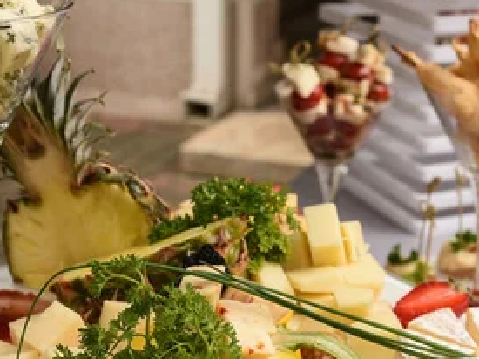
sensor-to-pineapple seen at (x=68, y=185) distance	82.6 centimetres
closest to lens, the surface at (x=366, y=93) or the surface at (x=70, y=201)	The surface at (x=70, y=201)
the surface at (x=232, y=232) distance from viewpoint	75.9 centimetres
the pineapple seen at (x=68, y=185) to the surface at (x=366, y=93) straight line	26.7 centimetres
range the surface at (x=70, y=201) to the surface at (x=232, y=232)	11.5 centimetres
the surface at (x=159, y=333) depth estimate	65.5 centimetres
